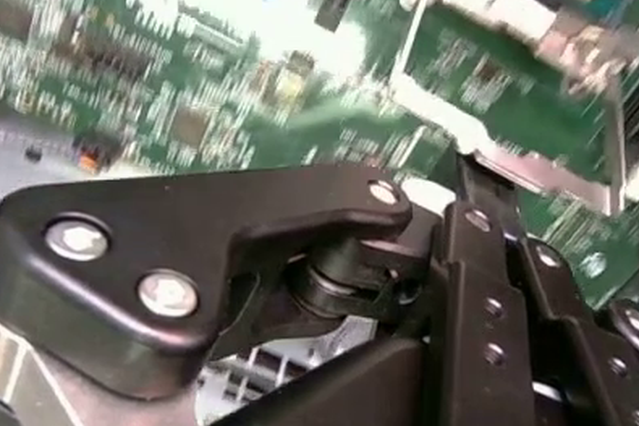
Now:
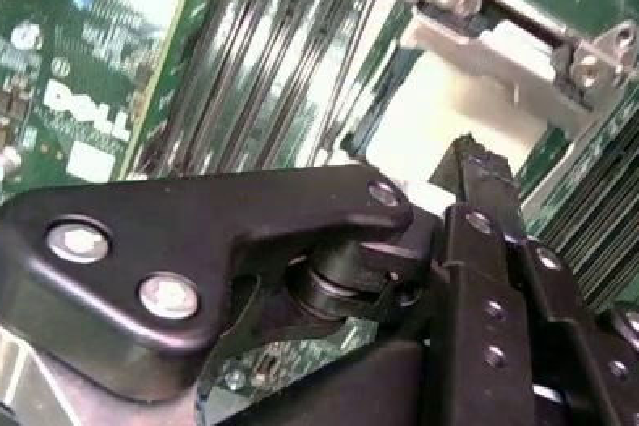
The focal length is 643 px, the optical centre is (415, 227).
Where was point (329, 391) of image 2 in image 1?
on the gripper
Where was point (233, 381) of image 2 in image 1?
hidden
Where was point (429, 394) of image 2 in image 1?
on the gripper
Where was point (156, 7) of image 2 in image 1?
out of view
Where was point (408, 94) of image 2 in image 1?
out of view
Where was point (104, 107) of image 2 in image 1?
out of view
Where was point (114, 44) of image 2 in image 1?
out of view
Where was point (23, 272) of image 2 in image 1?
on the gripper
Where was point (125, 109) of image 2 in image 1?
out of view
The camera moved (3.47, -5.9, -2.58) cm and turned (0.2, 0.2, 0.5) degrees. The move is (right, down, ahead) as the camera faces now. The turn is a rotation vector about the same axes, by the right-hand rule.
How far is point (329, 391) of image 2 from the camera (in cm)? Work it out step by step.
Same point in image 1: it moves with the camera, so can't triangulate
Depth ≈ 7.4 cm
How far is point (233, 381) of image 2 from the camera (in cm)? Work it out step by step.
Same point in image 1: hidden, so can't triangulate
Depth ≈ 25.2 cm
